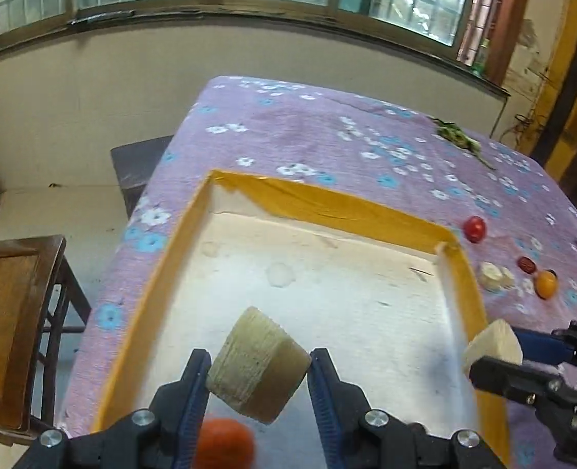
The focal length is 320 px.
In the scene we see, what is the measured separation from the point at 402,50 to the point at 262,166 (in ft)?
3.763

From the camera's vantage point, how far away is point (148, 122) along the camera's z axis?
49.16 inches

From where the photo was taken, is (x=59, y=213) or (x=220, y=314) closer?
(x=220, y=314)

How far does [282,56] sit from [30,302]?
46.02 inches

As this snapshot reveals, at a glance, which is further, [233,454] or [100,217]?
[100,217]

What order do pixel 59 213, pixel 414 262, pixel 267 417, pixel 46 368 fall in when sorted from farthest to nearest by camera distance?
1. pixel 59 213
2. pixel 46 368
3. pixel 414 262
4. pixel 267 417

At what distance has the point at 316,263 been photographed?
25.5 centimetres

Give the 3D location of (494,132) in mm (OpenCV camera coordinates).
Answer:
(1073, -562, 1336)

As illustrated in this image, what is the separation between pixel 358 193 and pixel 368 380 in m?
0.221

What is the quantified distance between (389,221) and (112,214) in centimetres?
138.3

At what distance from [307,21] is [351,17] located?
0.728 feet

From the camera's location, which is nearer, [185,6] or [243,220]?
[243,220]

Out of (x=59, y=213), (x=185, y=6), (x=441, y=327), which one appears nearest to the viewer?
(x=441, y=327)

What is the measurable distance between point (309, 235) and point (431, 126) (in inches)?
19.83

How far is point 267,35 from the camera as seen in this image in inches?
41.66

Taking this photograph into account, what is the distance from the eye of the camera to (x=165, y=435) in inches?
2.55

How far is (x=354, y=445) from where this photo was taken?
0.217 feet

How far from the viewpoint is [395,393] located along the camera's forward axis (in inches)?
7.32

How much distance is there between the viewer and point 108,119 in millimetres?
1198

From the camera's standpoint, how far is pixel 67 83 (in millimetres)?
1033

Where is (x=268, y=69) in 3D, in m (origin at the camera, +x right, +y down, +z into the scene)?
(-0.064, -0.665, 1.152)

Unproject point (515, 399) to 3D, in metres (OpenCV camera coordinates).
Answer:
(0.111, 0.072, 0.106)

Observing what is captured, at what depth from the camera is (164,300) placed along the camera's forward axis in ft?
0.607
